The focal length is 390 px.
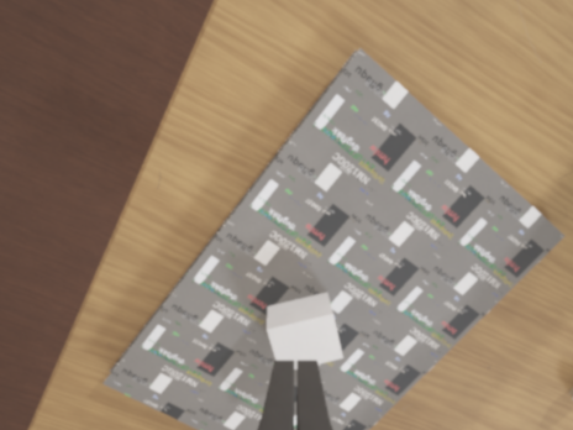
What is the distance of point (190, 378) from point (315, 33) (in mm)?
194

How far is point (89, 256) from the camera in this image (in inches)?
36.58

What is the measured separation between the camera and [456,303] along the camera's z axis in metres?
0.216

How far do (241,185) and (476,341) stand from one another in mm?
175

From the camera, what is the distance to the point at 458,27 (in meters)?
0.178

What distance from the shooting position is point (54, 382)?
0.235m

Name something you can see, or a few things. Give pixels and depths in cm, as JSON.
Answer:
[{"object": "block", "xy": [304, 330], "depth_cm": 19.3}, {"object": "book", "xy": [350, 239], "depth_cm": 20.0}]

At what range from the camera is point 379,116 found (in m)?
0.180

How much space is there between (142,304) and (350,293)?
0.115 m

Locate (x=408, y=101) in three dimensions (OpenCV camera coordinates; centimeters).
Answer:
(5.7, -5.3, 17.8)

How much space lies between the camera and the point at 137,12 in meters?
0.767

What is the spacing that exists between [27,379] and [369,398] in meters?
1.112

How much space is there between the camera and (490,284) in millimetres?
213

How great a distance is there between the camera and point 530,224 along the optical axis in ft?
0.660

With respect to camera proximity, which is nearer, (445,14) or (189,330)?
(445,14)

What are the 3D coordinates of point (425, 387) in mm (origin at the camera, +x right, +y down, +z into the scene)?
(91, 112, 248)

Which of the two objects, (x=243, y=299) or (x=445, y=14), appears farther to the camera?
(x=243, y=299)
